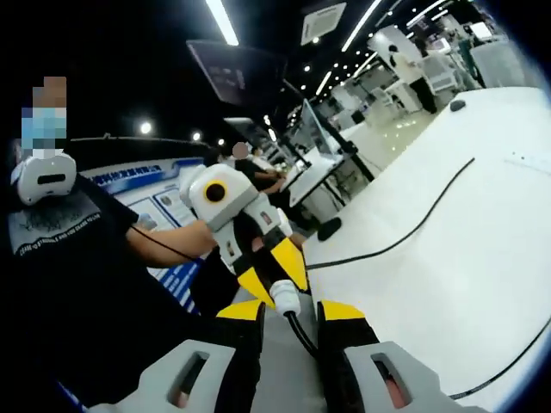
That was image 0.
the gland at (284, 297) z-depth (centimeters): 12.4
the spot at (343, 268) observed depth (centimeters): 41.6
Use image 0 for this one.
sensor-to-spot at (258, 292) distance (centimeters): 14.6
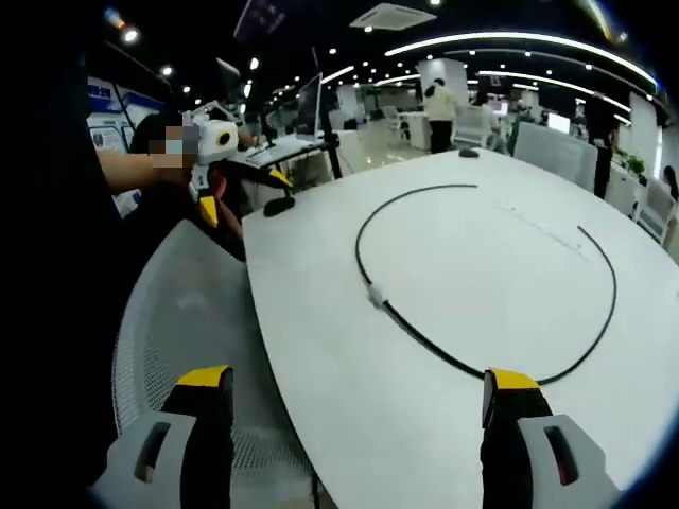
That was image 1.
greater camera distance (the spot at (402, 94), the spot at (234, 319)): spot at (402, 94)
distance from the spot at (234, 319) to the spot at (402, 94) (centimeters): 646.9
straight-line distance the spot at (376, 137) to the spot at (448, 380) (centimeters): 555.5
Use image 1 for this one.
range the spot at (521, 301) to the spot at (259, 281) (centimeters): 42.3
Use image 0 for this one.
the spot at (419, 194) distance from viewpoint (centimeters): 37.1
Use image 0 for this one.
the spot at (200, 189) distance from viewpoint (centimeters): 18.2
